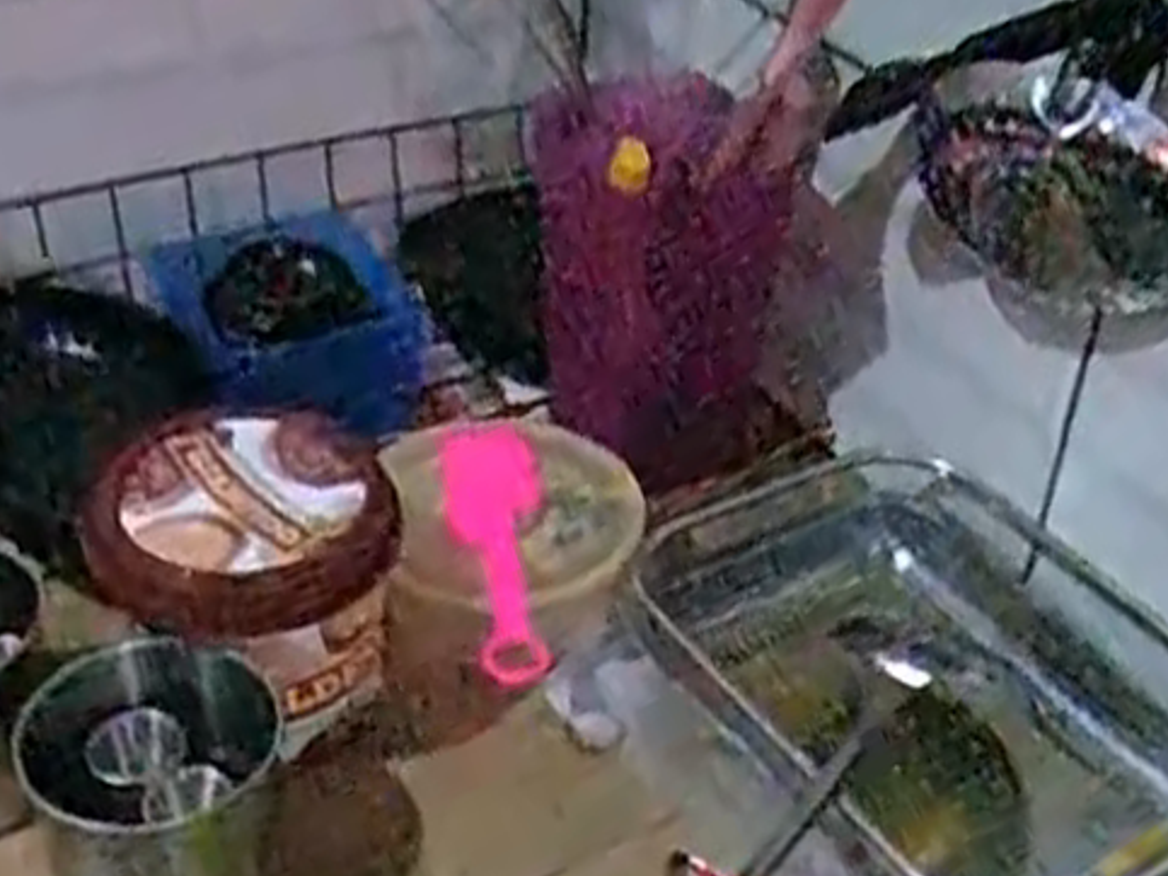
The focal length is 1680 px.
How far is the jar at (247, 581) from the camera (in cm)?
77.4
